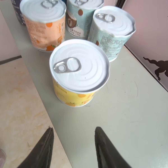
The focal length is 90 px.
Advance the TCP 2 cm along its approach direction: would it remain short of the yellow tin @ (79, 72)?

Yes.

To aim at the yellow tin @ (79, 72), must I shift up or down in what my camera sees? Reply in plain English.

It has to go up to point at the yellow tin @ (79, 72).

